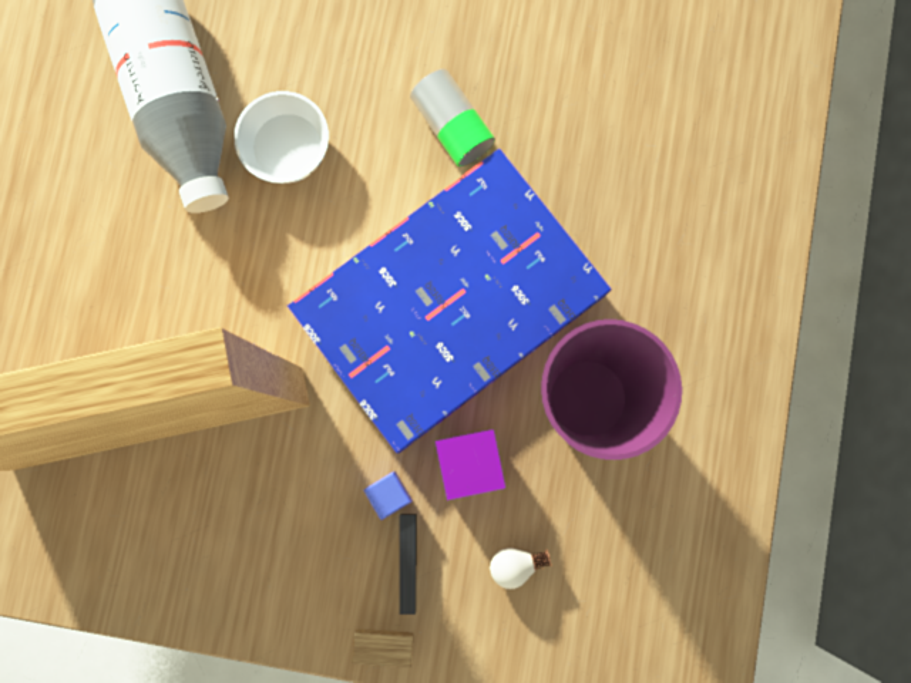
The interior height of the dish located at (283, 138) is 2.1cm.
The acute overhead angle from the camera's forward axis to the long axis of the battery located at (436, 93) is 30 degrees.
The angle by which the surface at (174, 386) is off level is 0 degrees.
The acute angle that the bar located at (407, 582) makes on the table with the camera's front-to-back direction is 4 degrees.
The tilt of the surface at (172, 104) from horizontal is 10 degrees.
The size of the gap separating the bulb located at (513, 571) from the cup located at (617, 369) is 7.6cm.
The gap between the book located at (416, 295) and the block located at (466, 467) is 1.0cm.
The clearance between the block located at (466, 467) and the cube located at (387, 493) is 2.5cm.
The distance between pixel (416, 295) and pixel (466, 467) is 12.2cm.
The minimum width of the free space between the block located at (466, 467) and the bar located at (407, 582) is 2.5cm.
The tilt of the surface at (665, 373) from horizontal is 83 degrees.
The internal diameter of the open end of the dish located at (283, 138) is 6.2cm.
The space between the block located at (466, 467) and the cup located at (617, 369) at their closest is 3.7cm.
